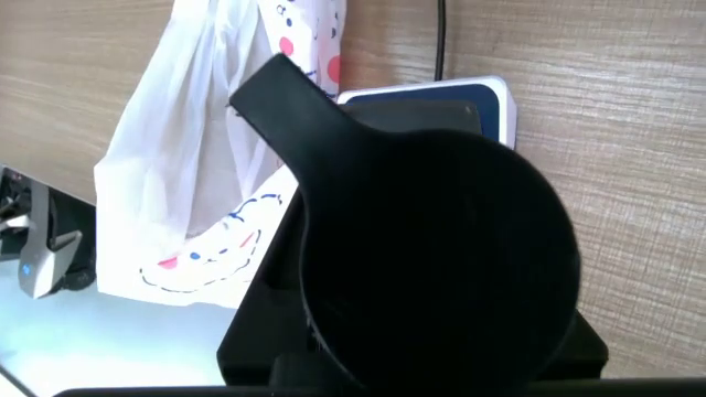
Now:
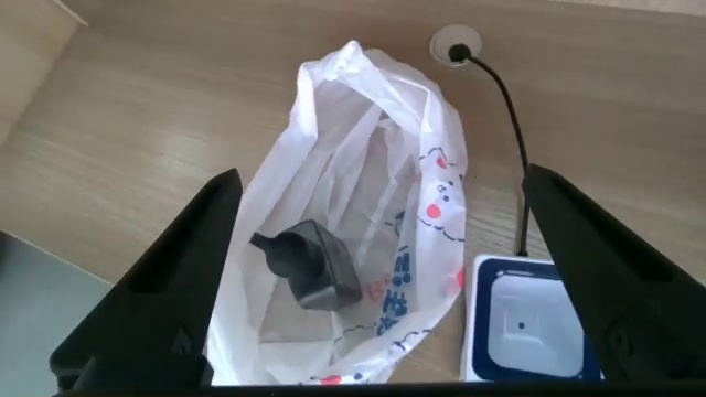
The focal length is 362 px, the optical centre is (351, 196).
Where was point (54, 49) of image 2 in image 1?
out of view
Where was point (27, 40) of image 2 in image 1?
out of view
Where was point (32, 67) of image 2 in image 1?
out of view
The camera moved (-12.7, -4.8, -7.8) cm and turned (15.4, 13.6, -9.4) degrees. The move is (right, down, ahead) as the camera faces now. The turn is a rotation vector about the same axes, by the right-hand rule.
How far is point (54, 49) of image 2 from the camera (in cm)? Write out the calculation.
In image 1: out of view, so can't triangulate
Estimated depth ≈ 52.5 cm
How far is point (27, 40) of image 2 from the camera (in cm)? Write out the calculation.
In image 1: out of view, so can't triangulate
Estimated depth ≈ 50.6 cm
